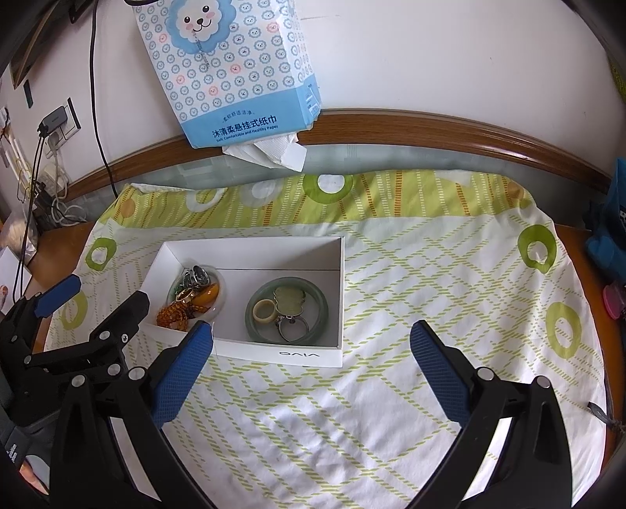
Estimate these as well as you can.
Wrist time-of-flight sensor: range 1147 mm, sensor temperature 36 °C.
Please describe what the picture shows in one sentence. Black gripper jaws with blue pads are positioned over a surface covered with a patterned cloth, on which an open white box holds a bangle, rings and other small ornaments, while a pack of tissues hangs against the wall behind.
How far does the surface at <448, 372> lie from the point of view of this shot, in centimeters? Looks like 6.8 centimetres.
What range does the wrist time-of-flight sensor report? The wrist time-of-flight sensor reports a range of 1147 mm.
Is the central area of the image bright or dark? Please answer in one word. Bright
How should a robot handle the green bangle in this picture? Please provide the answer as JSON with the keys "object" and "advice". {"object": "green bangle", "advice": "Grip the ring gently with low force, lift it slowly, and avoid dropping it or knocking it against hard surfaces."}
